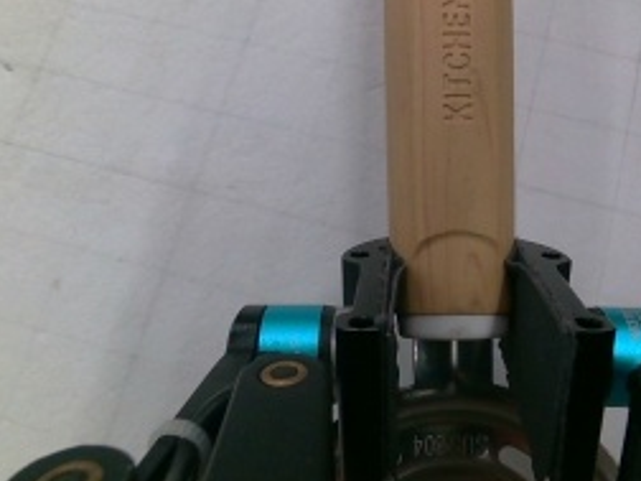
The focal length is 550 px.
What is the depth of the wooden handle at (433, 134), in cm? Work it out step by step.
Actual span ~ 2.1 cm
Endpoints: (387, 134), (512, 134)
Span in pixels = 512 - 387 = 125 px
Distance = focal length * actual span / span in pixels = 550 * 2.1 / 125 = 9.2 cm
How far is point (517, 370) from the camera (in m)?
0.090
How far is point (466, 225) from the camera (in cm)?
9.3
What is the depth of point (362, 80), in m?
0.135
